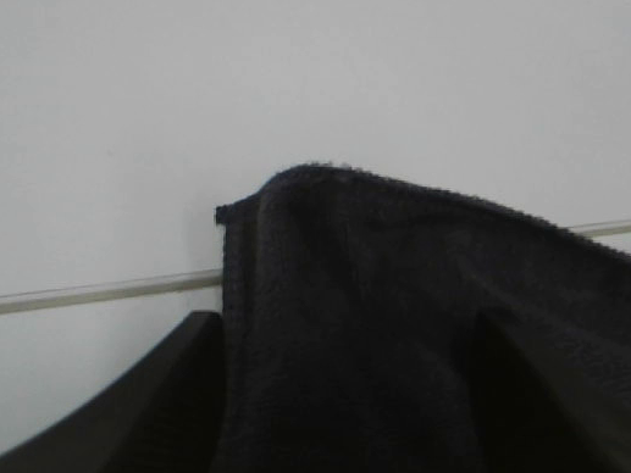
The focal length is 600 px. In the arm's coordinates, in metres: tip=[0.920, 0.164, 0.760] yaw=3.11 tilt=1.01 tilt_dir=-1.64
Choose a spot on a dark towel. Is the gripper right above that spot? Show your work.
Dark towel: at (553, 399)
Going straight down, the gripper lands at: (332, 414)
Offset right in the picture ≈ 0.026 m
Offset up in the picture ≈ -0.020 m (as if seen from straight overhead; perspective puts the point's pixel above the landing spot)
Picture right, in the arm's axes = (cos(yaw), sin(yaw)) = (cos(3.11), sin(3.11)) = (-1.000, 0.032)
Picture up, in the arm's axes = (-sin(yaw), cos(yaw)) = (-0.032, -1.000)
Move = offset right × picture right + offset up × picture up = 0.026 × (-1.000, 0.032) + (-0.020) × (-0.032, -1.000) = (-0.025, 0.021) m
Target = tip + move = (0.920, 0.164) + (-0.025, 0.021) = (0.895, 0.185) m
Length of the move = √((-0.025)² + 0.021²) = 0.033 m
Lined up (within 0.02 m)? 0.033 ≥ 0.02, so no
